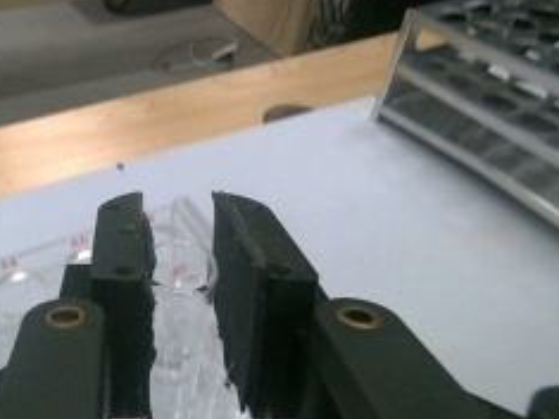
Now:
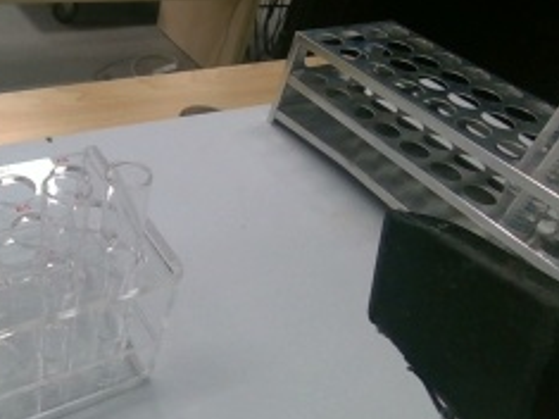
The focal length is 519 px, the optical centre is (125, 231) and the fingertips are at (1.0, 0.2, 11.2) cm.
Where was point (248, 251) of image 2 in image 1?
[372, 292]
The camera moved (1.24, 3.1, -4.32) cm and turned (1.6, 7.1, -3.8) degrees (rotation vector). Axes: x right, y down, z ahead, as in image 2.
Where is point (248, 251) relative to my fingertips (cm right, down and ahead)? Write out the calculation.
Same point in image 1: (372, 292)
Lens distortion: small
With the camera's turn undone = (372, 292) rotated by (-1.6, -7.1, 3.8) degrees = (293, 317)
Shift in y = 317 − 251 = 66 px
Pixels from centre = 317 − 231 = 86 px
Depth = (focal length × move down − pixels from centre × move ahead) / shift = (519 × 3.1 − 86 × (-4.32)) / 66 = (1608.9 − (-371.52)) / 66 = 1980.42 / 66 = 30.0 cm
Right of the camera = (x − centre x) × depth / focal length = (248 − 125) × 30.0 / 519 = 7.1 cm
Down from the camera = (y − centre y) × depth / focal length = (251 − 231) × 30.0 / 519 = 1.2 cm
Offset = (right, down, depth) − fingertips = (7.1, 1.2, 30.0) − (1.0, 0.2, 11.2) = (6.1, 1.0, 18.8) cm
Is that point where the fingertips would close? no
